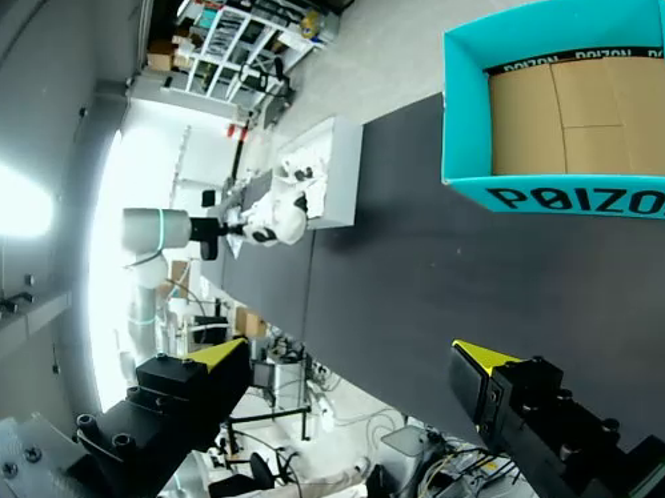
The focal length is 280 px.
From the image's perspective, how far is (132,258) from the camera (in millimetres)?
554

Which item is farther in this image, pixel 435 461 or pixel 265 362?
pixel 265 362

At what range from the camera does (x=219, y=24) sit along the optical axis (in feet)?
8.11

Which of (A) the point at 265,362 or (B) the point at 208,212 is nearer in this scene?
(A) the point at 265,362

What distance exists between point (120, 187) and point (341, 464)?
502.2cm

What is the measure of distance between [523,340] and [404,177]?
417mm

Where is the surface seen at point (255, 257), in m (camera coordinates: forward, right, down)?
(1.341, -0.377, 0.042)

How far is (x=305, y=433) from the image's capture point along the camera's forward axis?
2208 mm

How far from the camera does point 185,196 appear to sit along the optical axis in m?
4.41

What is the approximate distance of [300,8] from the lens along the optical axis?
8.393ft

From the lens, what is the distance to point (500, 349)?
1.237 ft

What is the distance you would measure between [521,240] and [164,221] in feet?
2.38

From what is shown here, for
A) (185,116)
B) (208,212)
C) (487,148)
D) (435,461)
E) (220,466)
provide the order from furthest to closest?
(185,116) → (220,466) → (208,212) → (435,461) → (487,148)

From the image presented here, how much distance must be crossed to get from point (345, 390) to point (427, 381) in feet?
5.15

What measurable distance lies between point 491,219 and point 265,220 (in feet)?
1.51

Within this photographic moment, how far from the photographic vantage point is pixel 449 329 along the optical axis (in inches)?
18.34

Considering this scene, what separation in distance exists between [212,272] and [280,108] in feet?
8.35

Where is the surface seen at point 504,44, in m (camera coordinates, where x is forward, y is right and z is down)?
(0.317, 0.284, -0.350)

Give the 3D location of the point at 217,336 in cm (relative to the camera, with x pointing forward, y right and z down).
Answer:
(446.7, -200.7, 150.9)

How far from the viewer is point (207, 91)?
4.40 meters

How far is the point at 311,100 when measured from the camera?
116.74 inches

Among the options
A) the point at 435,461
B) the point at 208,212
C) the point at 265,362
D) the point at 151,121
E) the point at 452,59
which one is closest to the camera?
the point at 452,59

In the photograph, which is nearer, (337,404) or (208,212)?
(337,404)
